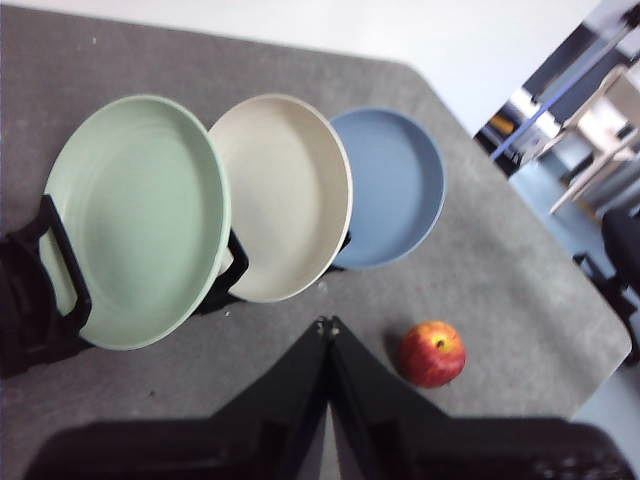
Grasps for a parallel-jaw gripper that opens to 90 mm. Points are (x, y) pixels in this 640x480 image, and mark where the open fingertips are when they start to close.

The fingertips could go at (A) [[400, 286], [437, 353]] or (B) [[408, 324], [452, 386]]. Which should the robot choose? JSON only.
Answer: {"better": "B", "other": "finger_hits_object"}

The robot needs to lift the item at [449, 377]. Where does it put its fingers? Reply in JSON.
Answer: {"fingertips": [[408, 320], [453, 391]]}

